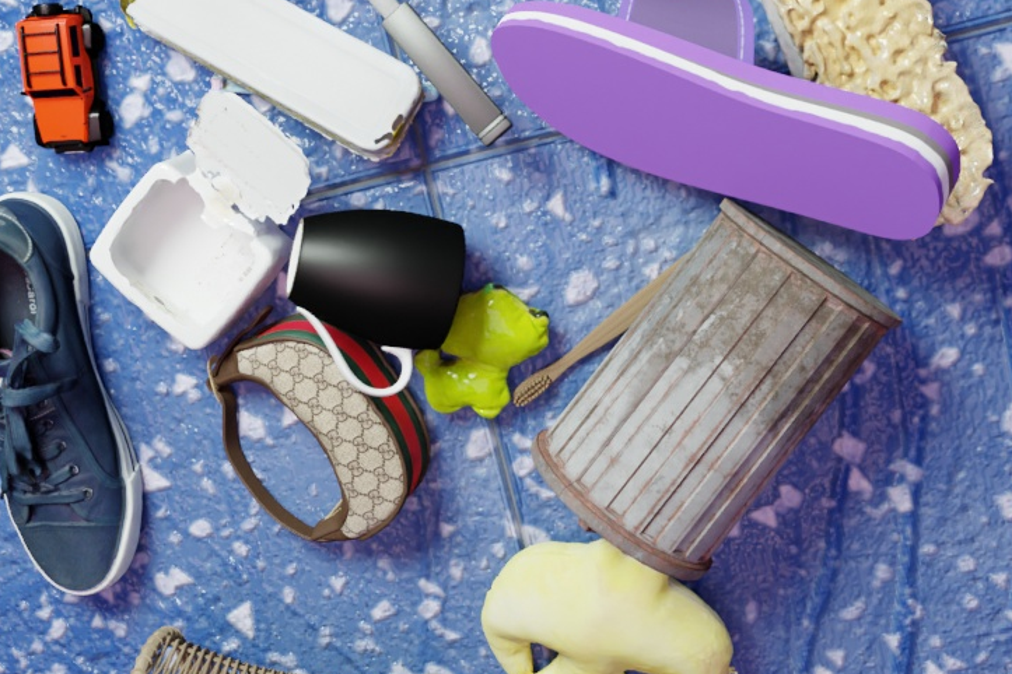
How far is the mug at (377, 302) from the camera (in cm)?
81.0
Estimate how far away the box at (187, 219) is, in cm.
84.4
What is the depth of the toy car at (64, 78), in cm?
86.3
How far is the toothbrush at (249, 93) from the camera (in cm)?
84.2
